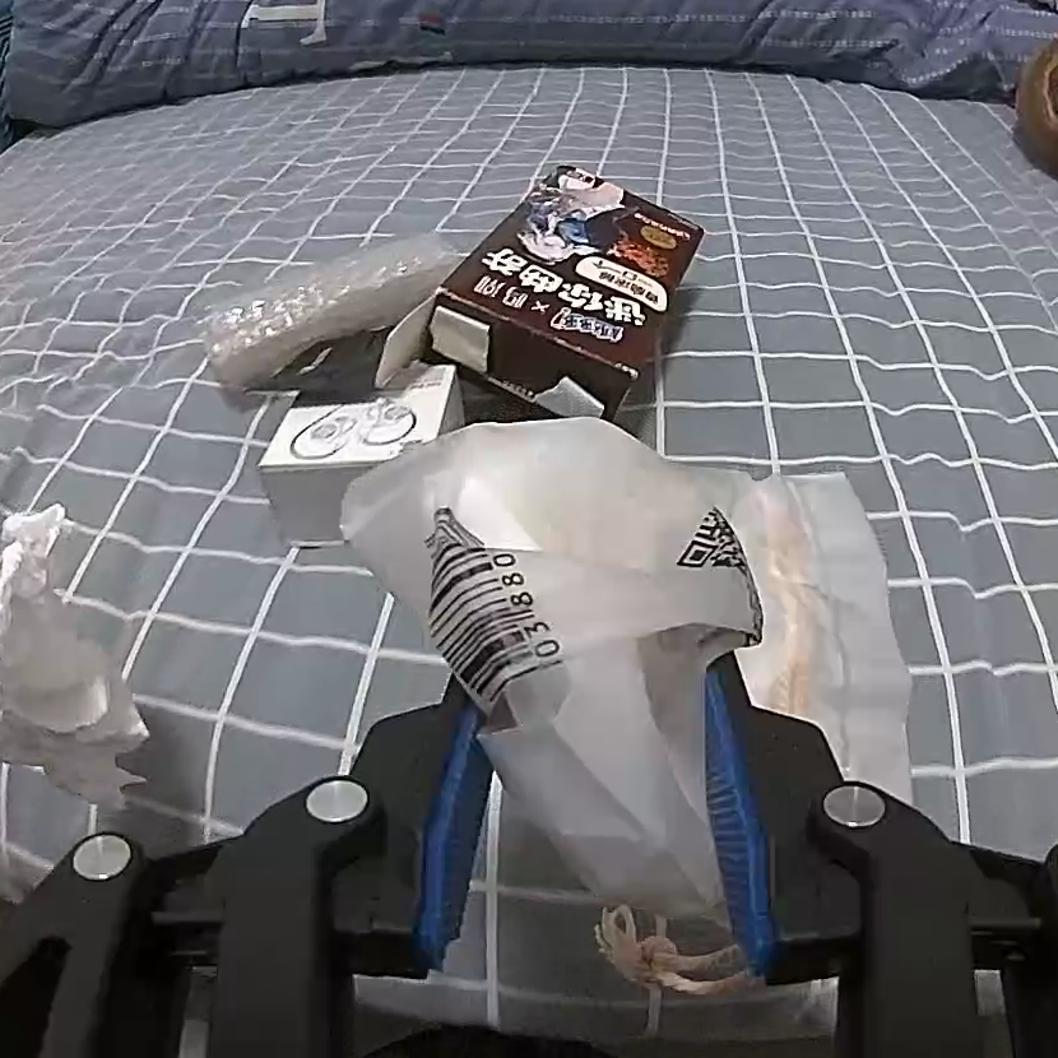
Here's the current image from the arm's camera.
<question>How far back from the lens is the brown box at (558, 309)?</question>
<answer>~32.6 cm</answer>
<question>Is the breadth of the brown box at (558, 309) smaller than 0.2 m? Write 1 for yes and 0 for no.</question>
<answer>1</answer>
